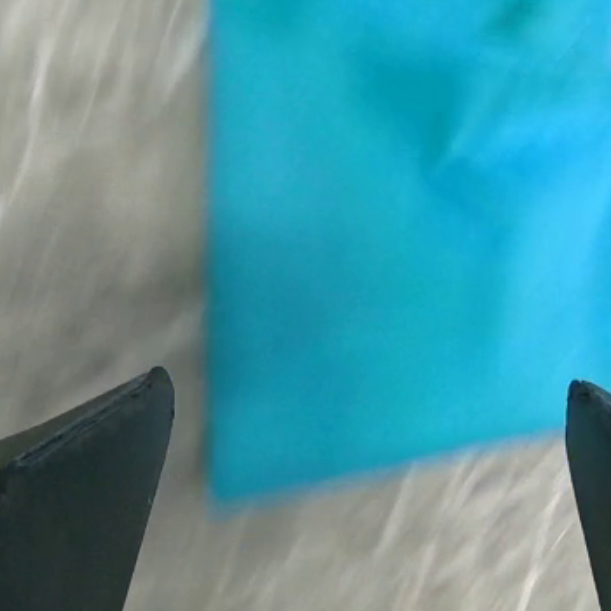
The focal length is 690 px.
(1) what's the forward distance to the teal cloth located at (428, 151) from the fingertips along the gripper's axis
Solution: 146 mm
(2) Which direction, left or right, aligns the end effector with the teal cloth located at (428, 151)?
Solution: Right
